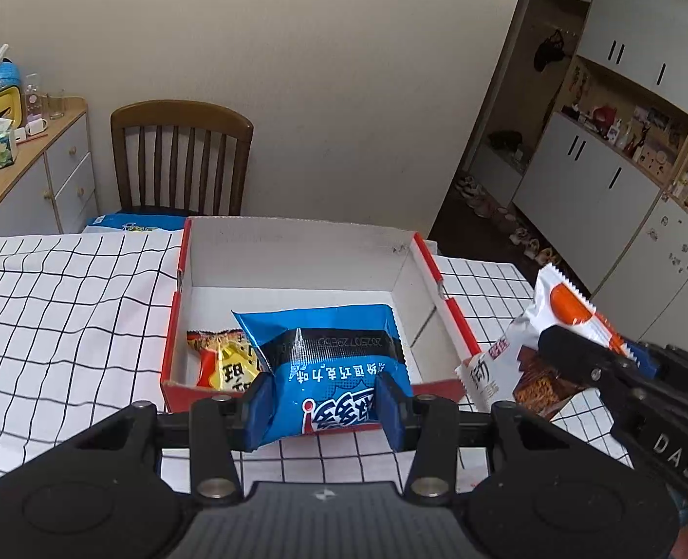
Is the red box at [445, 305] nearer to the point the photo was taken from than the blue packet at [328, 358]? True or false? false
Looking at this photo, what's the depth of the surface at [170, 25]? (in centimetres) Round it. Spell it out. seventy-two centimetres
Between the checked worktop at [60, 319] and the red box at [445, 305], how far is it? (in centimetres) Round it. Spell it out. forty-five centimetres
